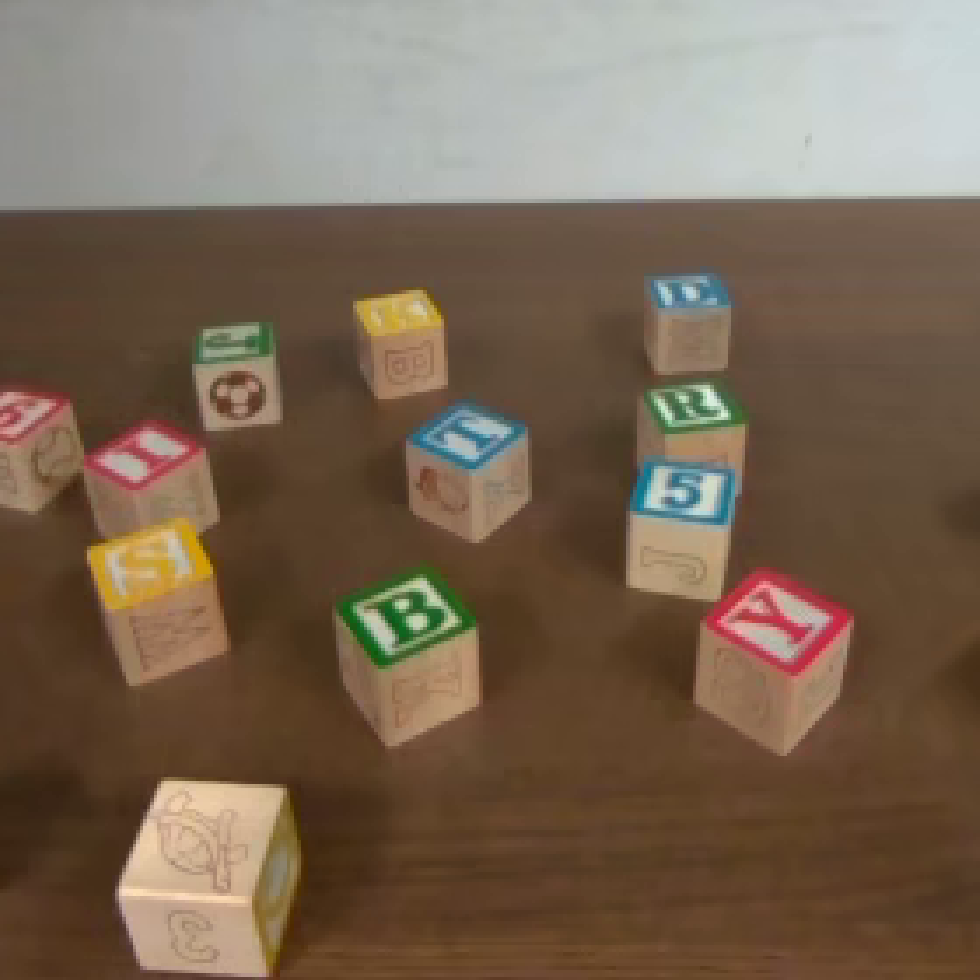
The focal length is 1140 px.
Query: Tell me the width of the yellow-faced cube located at x=397, y=320 in the real world. Give it in cm.
Result: 3.4 cm
Query: Report the point-to-point distance between the plain wooden cube located at x=218, y=859 and the yellow-faced cube located at x=397, y=320. Give it in cm.
Result: 23.9 cm
Query: check: width of the green-faced cube located at x=404, y=617 < 9.3 cm? (Y/N)
Result: Y
